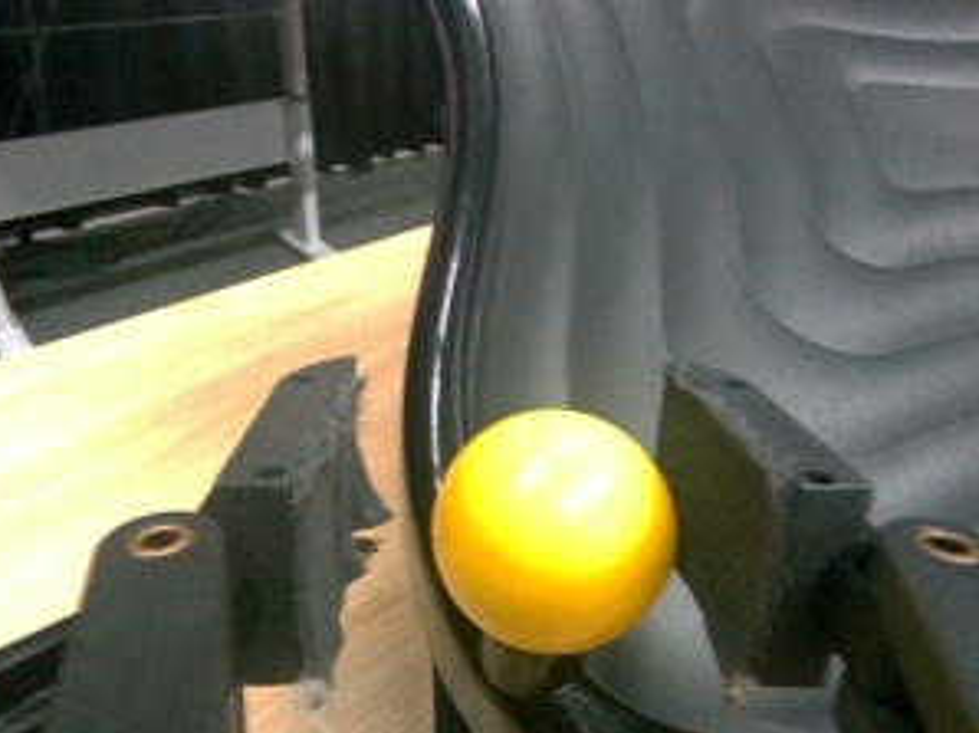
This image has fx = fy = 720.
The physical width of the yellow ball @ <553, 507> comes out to 3.0 cm.
